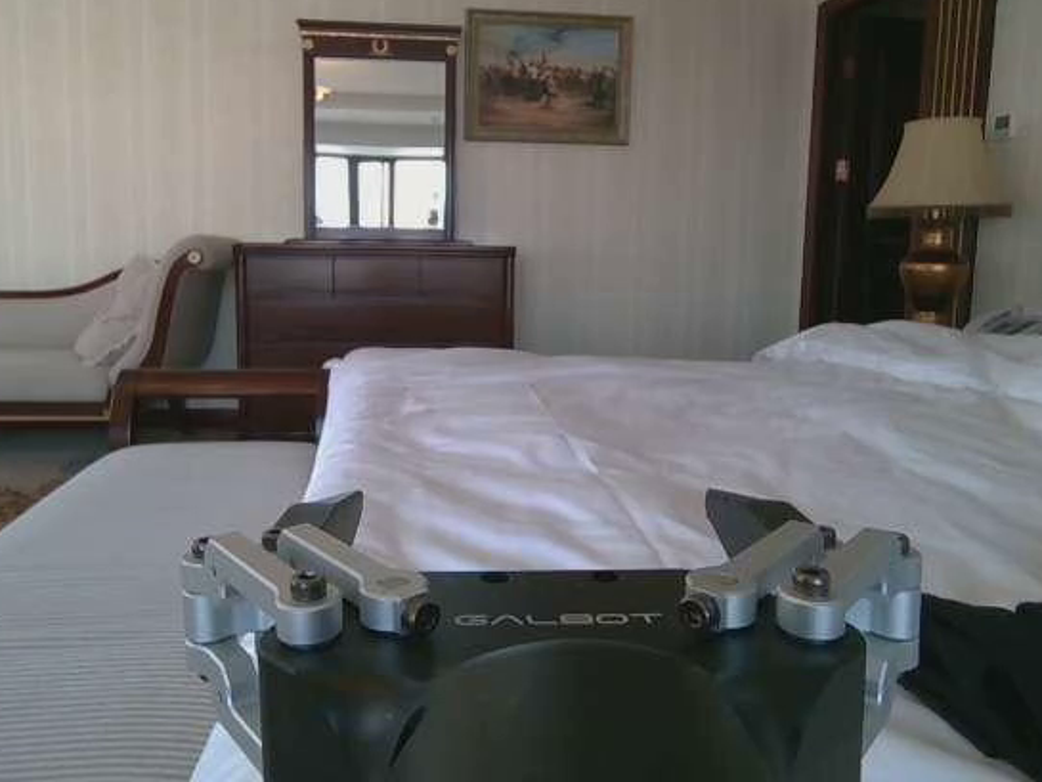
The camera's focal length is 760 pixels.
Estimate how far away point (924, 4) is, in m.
3.428
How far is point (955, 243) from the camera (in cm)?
255.5
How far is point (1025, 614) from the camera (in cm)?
44.8
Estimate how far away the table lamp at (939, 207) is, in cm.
240.9
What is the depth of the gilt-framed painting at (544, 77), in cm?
368.3
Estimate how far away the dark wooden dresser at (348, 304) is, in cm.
313.7
